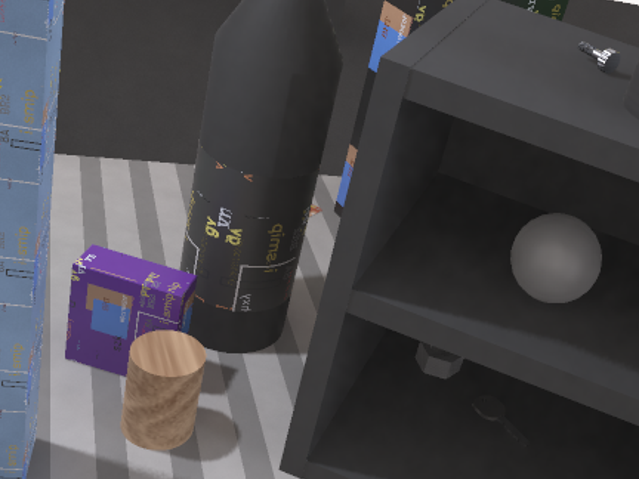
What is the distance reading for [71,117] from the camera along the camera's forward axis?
8.762 feet

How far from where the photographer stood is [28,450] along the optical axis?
0.568 m

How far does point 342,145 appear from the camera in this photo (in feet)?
9.500

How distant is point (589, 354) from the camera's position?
0.522 metres

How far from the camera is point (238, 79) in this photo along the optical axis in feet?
1.977

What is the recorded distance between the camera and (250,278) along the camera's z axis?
0.675 metres

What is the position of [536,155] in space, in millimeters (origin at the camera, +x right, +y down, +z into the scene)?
(161, -63, 662)

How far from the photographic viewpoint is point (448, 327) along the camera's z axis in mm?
518

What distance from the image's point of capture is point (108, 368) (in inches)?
26.16

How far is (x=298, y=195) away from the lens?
0.653m
